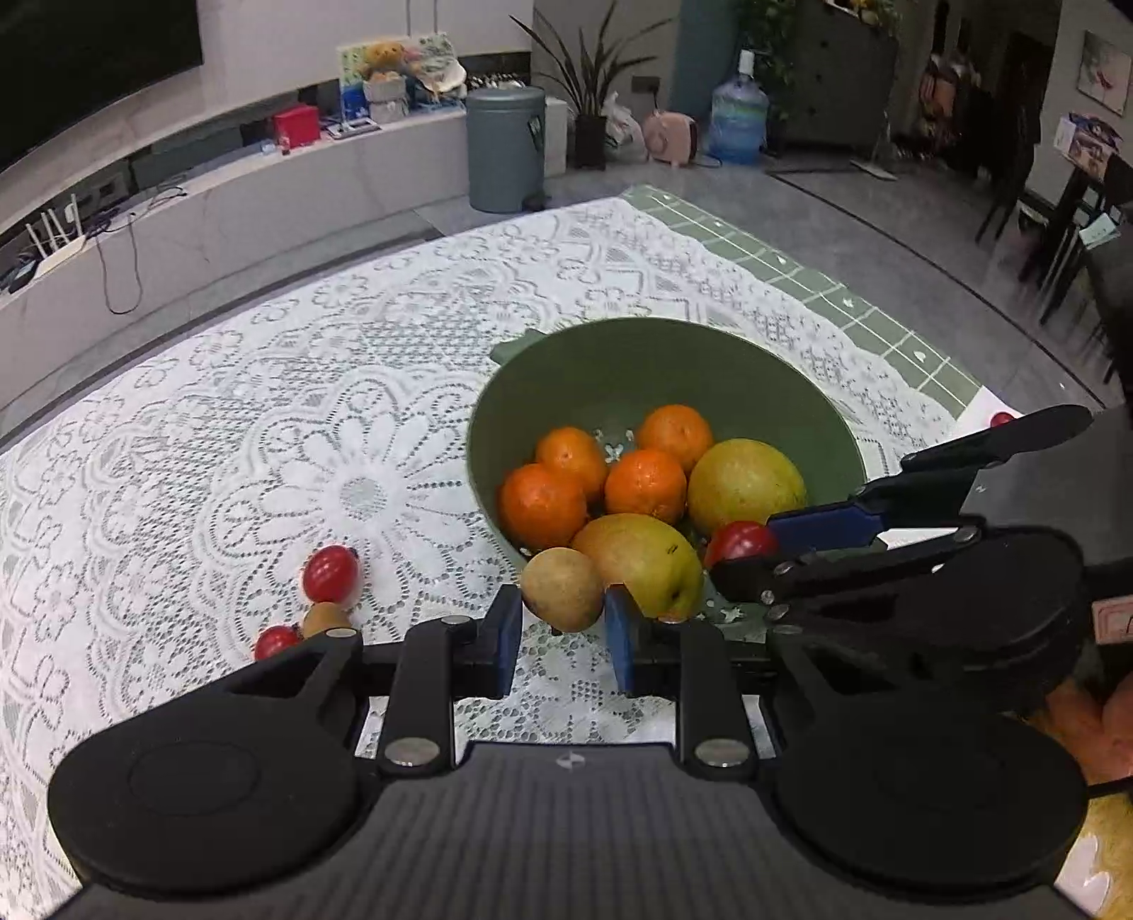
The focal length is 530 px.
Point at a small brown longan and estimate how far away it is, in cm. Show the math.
Pixel: (561, 588)
Endpoints: (533, 558), (595, 620)
Size in the image = √((595 − 533)² + (620 − 558)²) = 88 px
Physical size ≈ 2.7 cm
Distance = focal length × physical size / size in the image = 530 × 2.7 / 88 = 16.3 cm
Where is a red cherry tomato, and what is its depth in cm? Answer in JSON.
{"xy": [738, 543], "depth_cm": 19.6}
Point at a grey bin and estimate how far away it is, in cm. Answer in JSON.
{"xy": [505, 148], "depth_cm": 137.8}
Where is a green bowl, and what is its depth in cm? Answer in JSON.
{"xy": [624, 355], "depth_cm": 31.5}
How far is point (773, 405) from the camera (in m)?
0.296
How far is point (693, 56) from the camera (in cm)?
186.9
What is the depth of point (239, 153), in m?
1.268
